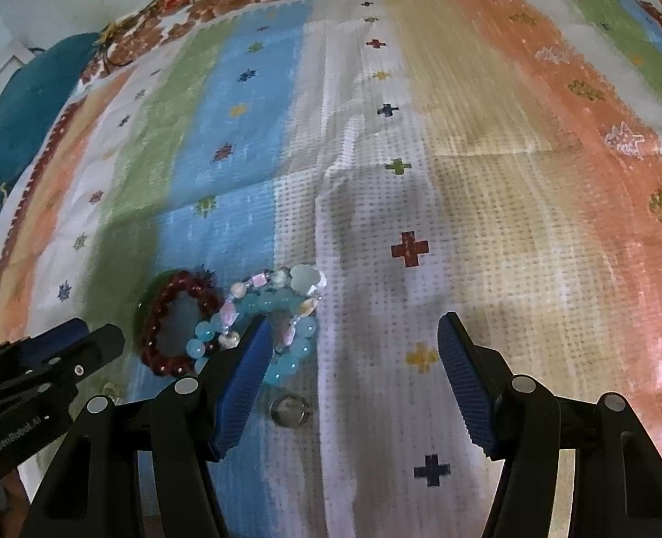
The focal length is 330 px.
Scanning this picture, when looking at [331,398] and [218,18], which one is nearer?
[331,398]

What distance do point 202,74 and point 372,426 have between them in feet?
1.353

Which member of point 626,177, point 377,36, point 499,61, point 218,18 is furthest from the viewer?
point 218,18

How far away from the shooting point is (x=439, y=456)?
0.130 metres

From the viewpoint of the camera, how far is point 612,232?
14.3cm

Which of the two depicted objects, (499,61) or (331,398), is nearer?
(331,398)

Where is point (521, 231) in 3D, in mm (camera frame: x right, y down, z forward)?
(105, -20, 160)

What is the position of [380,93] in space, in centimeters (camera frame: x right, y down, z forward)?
(3.8, -13.9, 23.4)

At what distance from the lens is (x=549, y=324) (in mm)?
140

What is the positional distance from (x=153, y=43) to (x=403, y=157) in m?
0.633

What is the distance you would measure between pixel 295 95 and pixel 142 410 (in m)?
0.269

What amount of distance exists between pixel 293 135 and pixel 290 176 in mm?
44

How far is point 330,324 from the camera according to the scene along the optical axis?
0.173m

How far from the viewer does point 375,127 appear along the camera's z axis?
0.219 m

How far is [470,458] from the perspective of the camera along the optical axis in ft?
0.410

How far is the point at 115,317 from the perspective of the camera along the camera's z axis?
0.224 meters

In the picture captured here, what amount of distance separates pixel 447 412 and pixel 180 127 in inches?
13.53

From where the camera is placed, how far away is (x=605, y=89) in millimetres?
187

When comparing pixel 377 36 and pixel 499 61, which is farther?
pixel 377 36

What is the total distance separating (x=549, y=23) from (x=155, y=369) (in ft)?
1.669

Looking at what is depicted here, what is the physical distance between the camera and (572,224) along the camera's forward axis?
0.153 m

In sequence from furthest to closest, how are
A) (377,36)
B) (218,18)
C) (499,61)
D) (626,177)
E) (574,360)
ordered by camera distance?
1. (218,18)
2. (377,36)
3. (499,61)
4. (626,177)
5. (574,360)

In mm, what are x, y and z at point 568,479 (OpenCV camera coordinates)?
(111, 108, 104)
